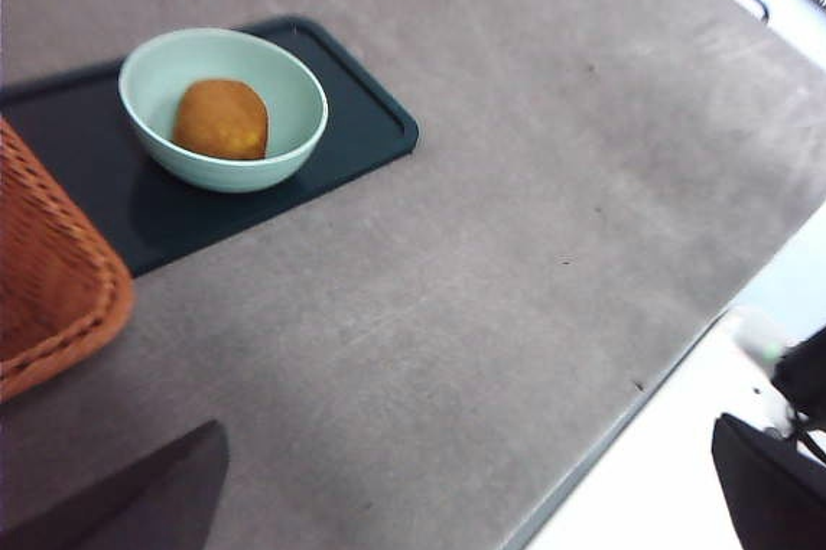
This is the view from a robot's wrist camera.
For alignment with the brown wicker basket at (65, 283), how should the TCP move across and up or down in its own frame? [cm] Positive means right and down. -20.3, 4.6
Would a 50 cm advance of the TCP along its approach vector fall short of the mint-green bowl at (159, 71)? nope
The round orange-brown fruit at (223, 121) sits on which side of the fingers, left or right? left
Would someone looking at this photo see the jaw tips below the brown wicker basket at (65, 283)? yep
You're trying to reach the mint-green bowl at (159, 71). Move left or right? left
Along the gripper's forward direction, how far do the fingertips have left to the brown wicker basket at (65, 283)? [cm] 20.0
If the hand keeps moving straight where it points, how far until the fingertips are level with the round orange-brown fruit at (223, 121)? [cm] 31.1
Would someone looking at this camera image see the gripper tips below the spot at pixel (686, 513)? nope
